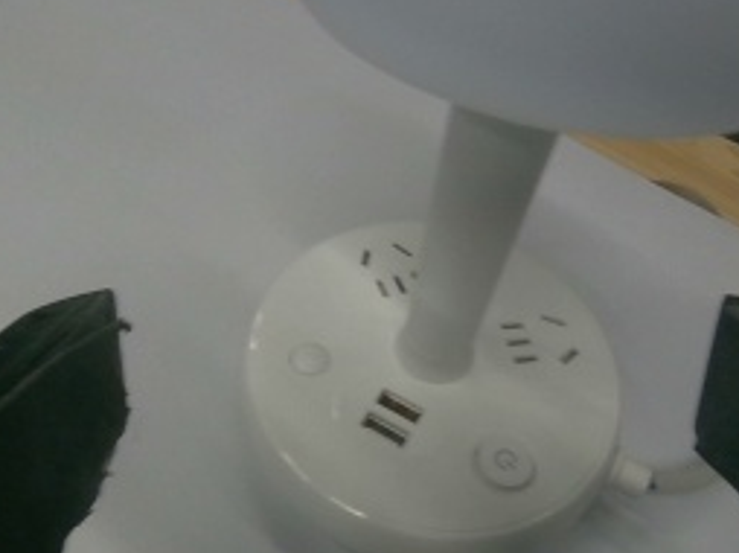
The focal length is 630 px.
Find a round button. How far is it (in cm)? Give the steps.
Position in the image: (501, 455)
Endpoints: (475, 461), (533, 461)
Span in the image = 533 − 475 = 58 px
True span ≈ 1.6 cm
Distance from the camera = focal length × true span / span in the image = 630 × 1.6 / 58 = 17.4 cm
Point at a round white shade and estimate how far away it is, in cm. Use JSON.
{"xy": [600, 33], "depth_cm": 8.4}
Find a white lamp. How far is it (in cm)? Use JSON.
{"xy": [434, 388], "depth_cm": 18.7}
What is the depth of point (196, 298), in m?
0.241
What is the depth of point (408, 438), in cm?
17.7
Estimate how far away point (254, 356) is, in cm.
19.1
